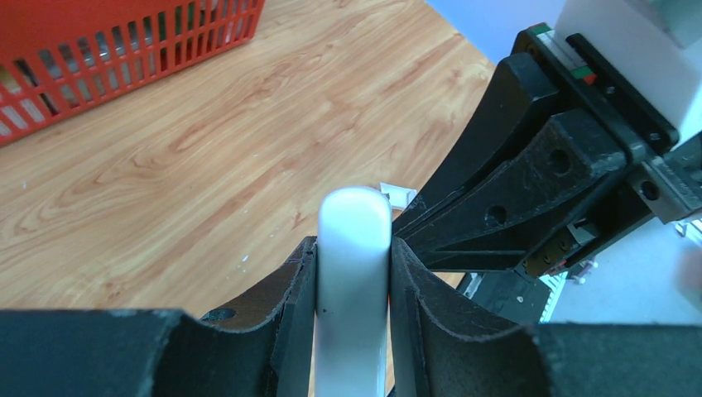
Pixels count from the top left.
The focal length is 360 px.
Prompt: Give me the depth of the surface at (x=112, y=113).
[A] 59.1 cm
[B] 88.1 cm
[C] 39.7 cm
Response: [C] 39.7 cm

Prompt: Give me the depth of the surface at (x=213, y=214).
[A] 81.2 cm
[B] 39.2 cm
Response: [B] 39.2 cm

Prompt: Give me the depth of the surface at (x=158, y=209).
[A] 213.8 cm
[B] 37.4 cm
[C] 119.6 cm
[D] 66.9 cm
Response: [B] 37.4 cm

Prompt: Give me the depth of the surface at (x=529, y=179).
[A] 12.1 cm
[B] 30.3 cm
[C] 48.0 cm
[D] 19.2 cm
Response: [A] 12.1 cm

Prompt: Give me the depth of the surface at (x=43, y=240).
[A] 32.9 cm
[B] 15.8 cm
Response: [A] 32.9 cm

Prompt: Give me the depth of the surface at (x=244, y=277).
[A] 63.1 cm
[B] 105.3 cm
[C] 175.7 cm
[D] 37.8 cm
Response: [D] 37.8 cm

